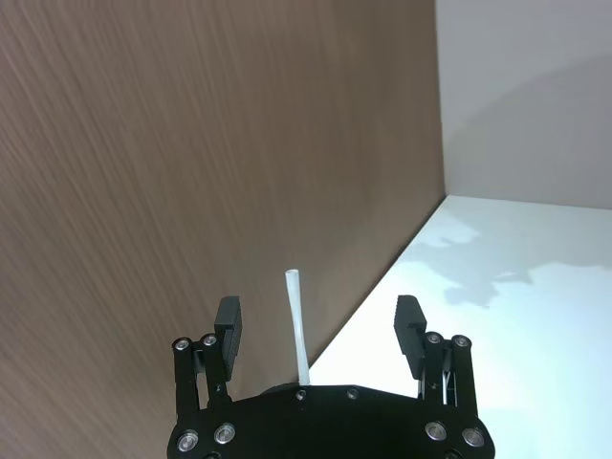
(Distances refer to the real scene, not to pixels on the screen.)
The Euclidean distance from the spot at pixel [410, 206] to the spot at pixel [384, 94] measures 201 mm.
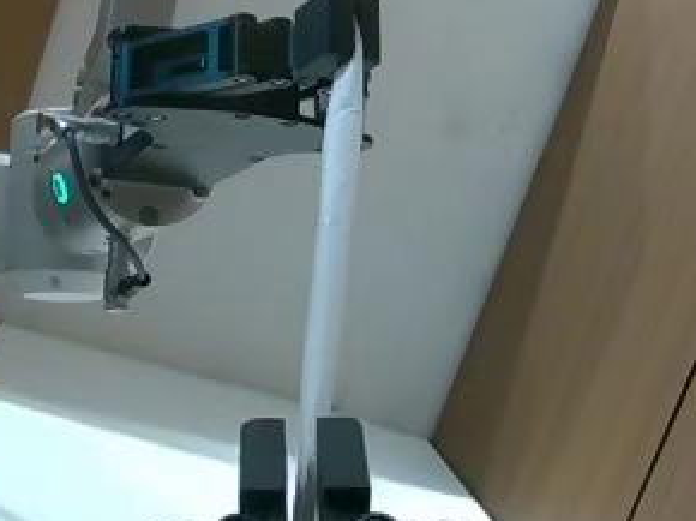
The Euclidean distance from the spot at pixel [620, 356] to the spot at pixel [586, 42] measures 366 mm.
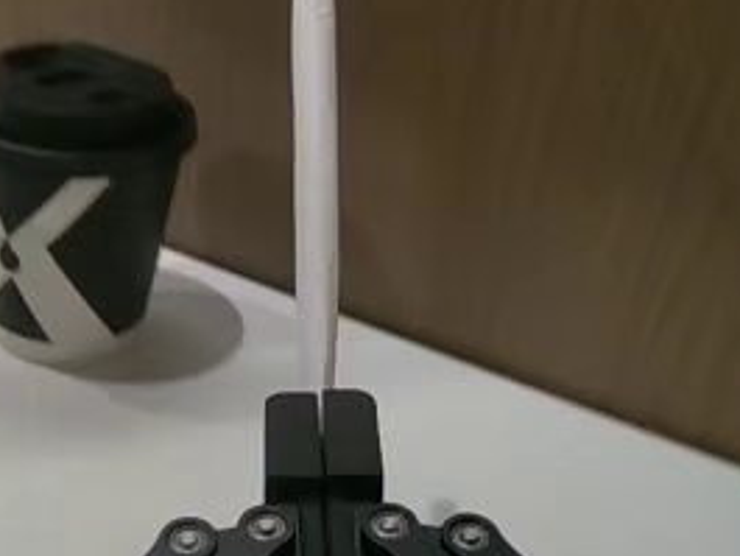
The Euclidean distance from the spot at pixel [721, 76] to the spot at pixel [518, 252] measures 105 mm.
